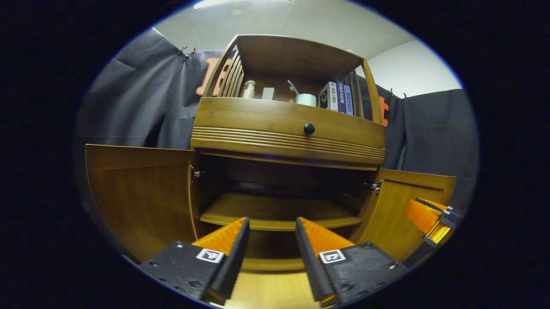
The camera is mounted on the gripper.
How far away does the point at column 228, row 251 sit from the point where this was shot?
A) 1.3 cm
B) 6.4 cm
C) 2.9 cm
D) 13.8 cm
B)
